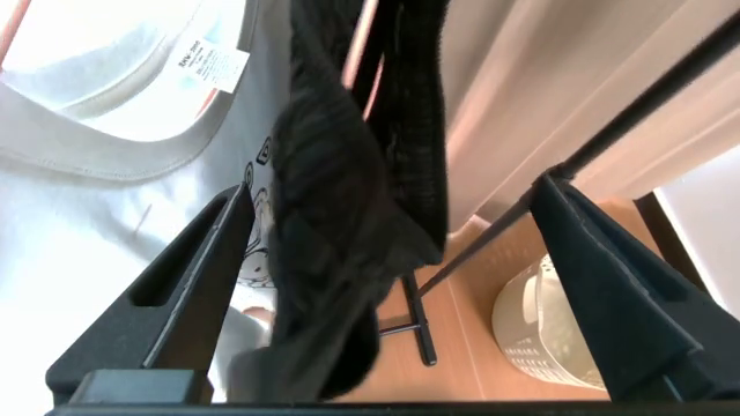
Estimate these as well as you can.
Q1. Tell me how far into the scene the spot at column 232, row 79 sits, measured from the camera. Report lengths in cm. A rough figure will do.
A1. About 28 cm.

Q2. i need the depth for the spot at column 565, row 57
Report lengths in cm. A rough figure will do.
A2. Its depth is about 60 cm.

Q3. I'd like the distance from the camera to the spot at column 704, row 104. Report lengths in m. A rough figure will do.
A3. 0.83 m, roughly.

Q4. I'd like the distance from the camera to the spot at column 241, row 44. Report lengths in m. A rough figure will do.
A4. I'd estimate 0.27 m.

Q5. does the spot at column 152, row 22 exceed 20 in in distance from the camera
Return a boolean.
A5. false

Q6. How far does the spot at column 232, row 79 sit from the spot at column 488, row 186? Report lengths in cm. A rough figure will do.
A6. Approximately 86 cm.

